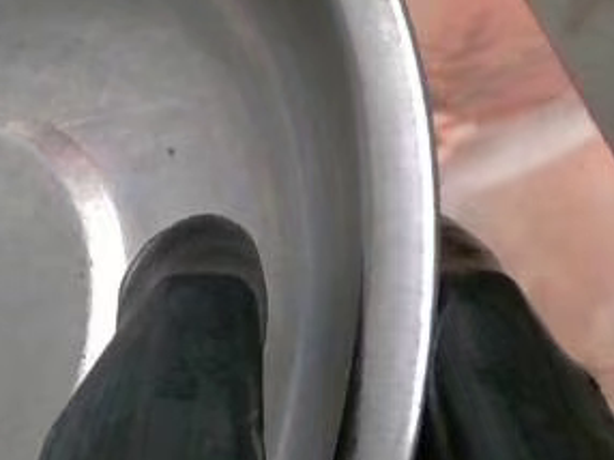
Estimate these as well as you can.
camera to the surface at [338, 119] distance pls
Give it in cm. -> 9.5 cm
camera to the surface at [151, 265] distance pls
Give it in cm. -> 8.9 cm
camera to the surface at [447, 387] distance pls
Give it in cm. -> 6.4 cm
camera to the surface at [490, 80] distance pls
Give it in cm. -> 13.4 cm
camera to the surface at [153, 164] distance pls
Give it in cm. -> 13.0 cm
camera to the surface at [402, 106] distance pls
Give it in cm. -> 8.2 cm
